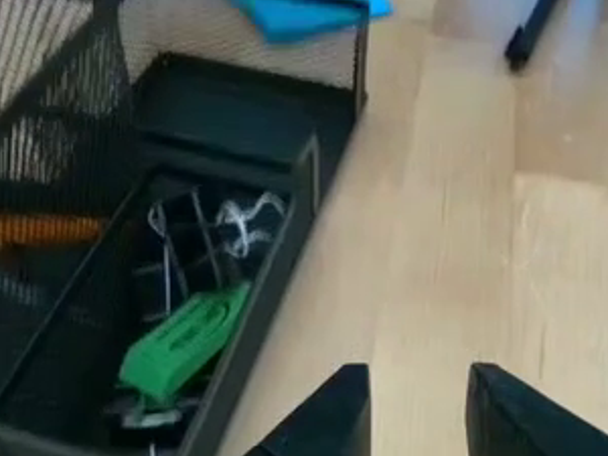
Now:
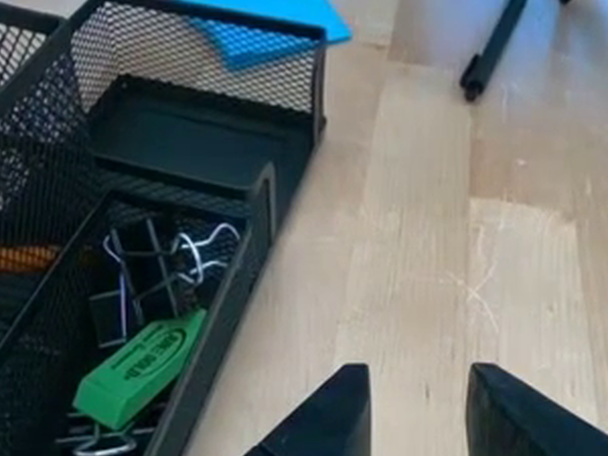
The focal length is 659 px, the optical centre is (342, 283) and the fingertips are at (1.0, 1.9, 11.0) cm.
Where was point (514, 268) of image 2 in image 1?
[560, 244]
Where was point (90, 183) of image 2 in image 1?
[135, 156]
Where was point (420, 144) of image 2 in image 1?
[463, 119]
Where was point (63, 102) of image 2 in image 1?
[109, 74]
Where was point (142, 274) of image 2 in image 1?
[188, 246]
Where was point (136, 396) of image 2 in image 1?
[181, 368]
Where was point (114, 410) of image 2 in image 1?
[160, 381]
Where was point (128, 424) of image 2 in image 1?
[174, 396]
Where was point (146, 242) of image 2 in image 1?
[191, 214]
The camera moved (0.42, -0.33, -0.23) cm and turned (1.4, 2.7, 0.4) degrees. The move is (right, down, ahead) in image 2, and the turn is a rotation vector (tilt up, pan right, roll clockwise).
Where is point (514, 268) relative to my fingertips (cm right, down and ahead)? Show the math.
Match in image 1: (560, 244)
Lens distortion: small
Corrected for the turn = (560, 244) rotated by (-1.4, -2.7, -0.4) degrees = (526, 259)
Parallax in x = 526 − 514 = 12 px
Pixels from centre = 526 − 342 = 184 px
Depth = (focal length × move right − pixels from centre × move ahead) / parallax = (659 × 0.42 − 184 × (-0.23)) / 12 = (276.78 − (-42.32)) / 12 = 319.1 / 12 = 26.6 cm
Right of the camera = (x − centre x) × depth / focal length = (514 − 342) × 26.6 / 659 = 6.9 cm
Down from the camera = (y − centre y) × depth / focal length = (268 − 283) × 26.6 / 659 = -0.6 cm
From the fingertips = (right, down, depth) − fingertips = (6.9, -0.6, 26.6) − (1.0, 1.9, 11.0) = (5.9, -2.5, 15.6) cm
Between the fingers? no
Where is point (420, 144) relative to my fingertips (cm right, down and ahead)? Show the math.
Match in image 1: (463, 119)
Lens distortion: small
Corrected for the turn = (463, 119) rotated by (-1.4, -2.7, -0.4) degrees = (429, 136)
Parallax in x = 429 − 420 = 9 px, too small to triangulate
Depth by eye ≈ 31.4 cm
Right of the camera = (x − centre x) × depth / focal length = (420 − 342) × 31.4 / 659 = 3.7 cm
Down from the camera = (y − centre y) × depth / focal length = (144 − 283) × 31.4 / 659 = -6.6 cm
From the fingertips = (right, down, depth) − fingertips = (3.7, -6.6, 31.4) − (1.0, 1.9, 11.0) = (2.7, -8.5, 20.4) cm
Between the fingers? no
